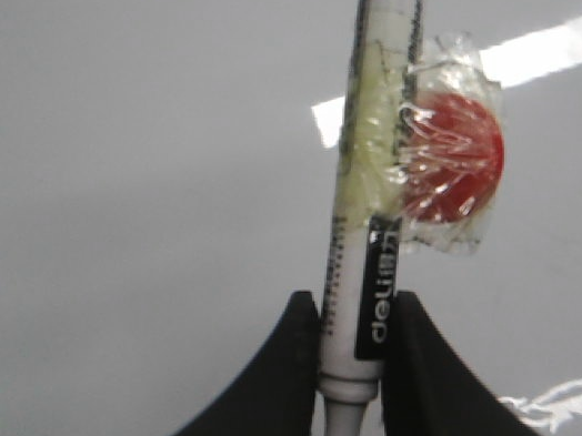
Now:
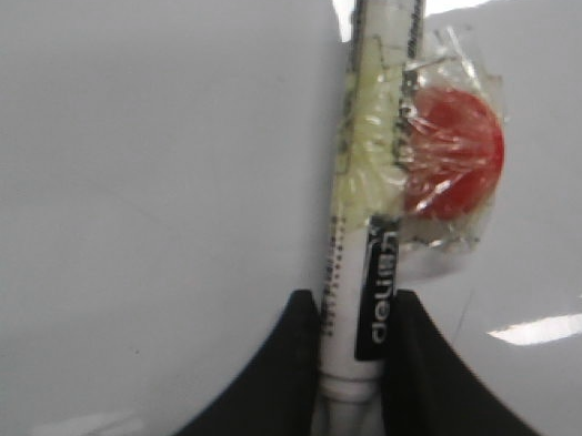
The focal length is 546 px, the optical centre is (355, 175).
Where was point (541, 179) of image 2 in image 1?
[508, 238]
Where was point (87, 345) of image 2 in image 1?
hidden
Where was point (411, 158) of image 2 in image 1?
moved
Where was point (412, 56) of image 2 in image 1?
moved
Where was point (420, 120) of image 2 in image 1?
moved
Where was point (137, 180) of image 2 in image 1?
hidden
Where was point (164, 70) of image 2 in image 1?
hidden
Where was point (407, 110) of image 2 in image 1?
moved
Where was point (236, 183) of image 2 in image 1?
hidden
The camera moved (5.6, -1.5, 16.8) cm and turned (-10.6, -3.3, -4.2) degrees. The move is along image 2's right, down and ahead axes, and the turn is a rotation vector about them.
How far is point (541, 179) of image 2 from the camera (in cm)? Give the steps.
Match in image 1: (508, 238)
Lens distortion: small
With the camera's turn undone = (508, 238) rotated by (10.6, 3.3, 4.2) degrees = (540, 149)
Disparity in y = 149 − 179 = -30 px
Pixels from centre = 149 − 175 = -26 px
Depth = (focal length × move down − pixels from centre × move ahead) / disparity = (546 × (-1.5) − (-26) × 16.8) / (-30) = (-819 − (-436.8)) / (-30) = -382.2 / (-30) = 12.7 cm
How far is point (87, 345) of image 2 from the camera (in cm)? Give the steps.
Match in image 1: hidden, so can't triangulate
Depth ≈ 12.7 cm
